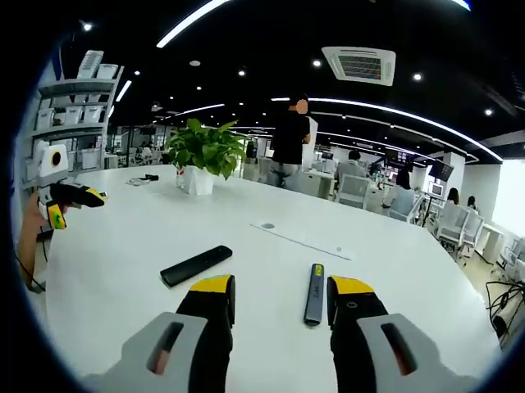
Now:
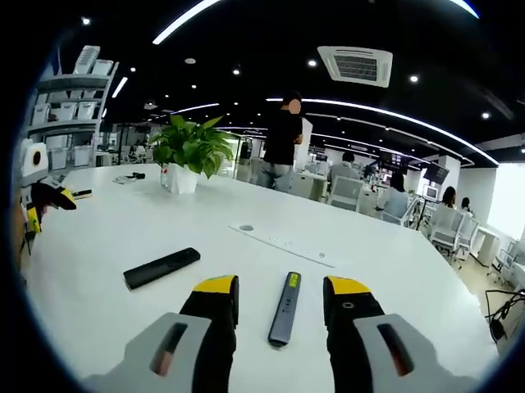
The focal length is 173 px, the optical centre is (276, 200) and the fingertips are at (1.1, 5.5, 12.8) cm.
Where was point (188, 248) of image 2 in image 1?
[219, 246]
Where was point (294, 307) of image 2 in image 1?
[321, 293]
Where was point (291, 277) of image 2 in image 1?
[316, 267]
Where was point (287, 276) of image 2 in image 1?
[312, 267]
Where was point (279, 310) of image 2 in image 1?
[310, 295]
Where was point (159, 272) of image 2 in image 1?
[195, 269]
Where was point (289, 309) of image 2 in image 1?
[318, 295]
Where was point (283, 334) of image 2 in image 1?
[316, 315]
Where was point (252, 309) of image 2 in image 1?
[285, 296]
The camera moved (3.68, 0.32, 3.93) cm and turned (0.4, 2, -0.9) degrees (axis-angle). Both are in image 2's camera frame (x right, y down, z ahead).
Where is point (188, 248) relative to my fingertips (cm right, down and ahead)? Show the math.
Match in image 1: (219, 246)
Lens distortion: too large to triangulate
Depth ≈ 28.8 cm
Right of the camera ≈ -16.8 cm
Down from the camera ≈ 9.1 cm
From the fingertips = (right, down, depth) - fingertips = (-16.8, 9.1, 28.8) - (1.1, 5.5, 12.8) = (-17.9, 3.6, 16.0) cm
Would the fingertips close on that exact spot? no
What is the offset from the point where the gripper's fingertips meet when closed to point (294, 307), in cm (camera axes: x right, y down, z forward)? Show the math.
Match in image 1: (321, 293)
Lens distortion: too large to triangulate
Depth ≈ 20.2 cm
Right of the camera ≈ 2.4 cm
Down from the camera ≈ 14.5 cm
From the fingertips = (right, down, depth) - fingertips = (2.4, 14.5, 20.2) - (1.1, 5.5, 12.8) = (1.3, 9.0, 7.4) cm
Would the fingertips close on that exact spot? no
